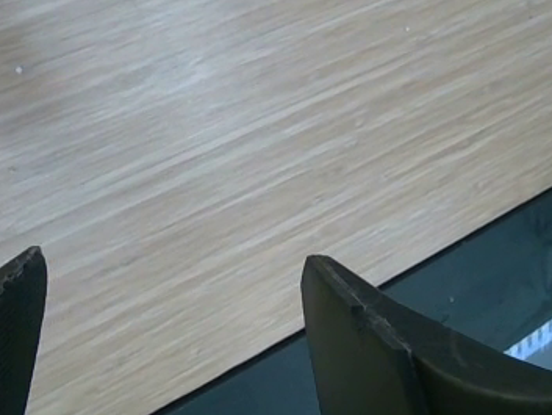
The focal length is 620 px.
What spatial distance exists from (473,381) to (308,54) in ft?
0.852

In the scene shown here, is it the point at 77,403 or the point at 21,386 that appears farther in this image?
the point at 77,403

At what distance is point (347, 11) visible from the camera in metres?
0.319

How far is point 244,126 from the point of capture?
30.7cm

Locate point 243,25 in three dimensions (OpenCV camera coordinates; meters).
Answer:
(-0.016, -0.086, 0.290)

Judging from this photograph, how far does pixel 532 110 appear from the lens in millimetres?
419

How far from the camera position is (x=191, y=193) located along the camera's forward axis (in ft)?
0.994

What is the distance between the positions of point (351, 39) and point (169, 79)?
4.07 inches

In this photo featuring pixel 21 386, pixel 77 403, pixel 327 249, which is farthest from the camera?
pixel 327 249

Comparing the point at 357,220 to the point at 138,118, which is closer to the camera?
the point at 138,118

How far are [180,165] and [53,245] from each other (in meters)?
0.071

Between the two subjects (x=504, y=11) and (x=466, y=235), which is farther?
(x=466, y=235)

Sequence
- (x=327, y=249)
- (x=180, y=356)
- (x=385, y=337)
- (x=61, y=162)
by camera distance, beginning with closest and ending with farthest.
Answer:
(x=385, y=337) → (x=61, y=162) → (x=180, y=356) → (x=327, y=249)

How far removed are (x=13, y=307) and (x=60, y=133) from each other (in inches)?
6.31

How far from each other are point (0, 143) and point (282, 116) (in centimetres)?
14.0

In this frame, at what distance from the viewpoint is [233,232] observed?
12.75 inches

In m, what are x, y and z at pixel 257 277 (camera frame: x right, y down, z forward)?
(-0.011, 0.039, 0.342)

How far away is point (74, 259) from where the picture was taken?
280 millimetres

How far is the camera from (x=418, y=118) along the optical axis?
14.50 inches

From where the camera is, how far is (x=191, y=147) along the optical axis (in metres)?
0.295

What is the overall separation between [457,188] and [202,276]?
0.587ft

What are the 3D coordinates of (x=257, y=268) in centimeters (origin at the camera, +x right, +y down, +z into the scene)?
(-1.1, 3.3, 33.9)

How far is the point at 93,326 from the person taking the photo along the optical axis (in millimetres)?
296
